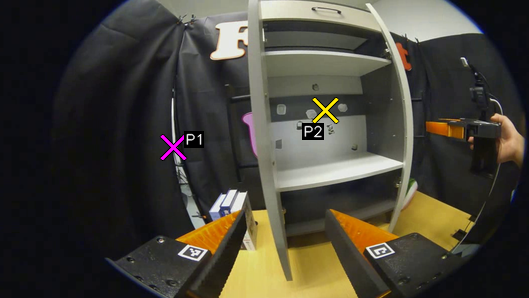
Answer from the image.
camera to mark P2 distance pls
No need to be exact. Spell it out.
sixty-nine centimetres
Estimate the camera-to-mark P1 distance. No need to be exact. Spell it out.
seventy-six centimetres
